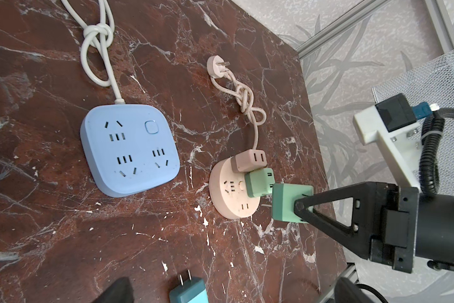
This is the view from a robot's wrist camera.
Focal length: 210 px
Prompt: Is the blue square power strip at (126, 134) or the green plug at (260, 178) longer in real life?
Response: the blue square power strip

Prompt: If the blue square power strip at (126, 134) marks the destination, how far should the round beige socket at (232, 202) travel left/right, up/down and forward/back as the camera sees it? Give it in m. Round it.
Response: left: 0.12 metres, up: 0.09 metres, back: 0.10 metres

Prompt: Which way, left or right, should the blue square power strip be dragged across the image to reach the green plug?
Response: right

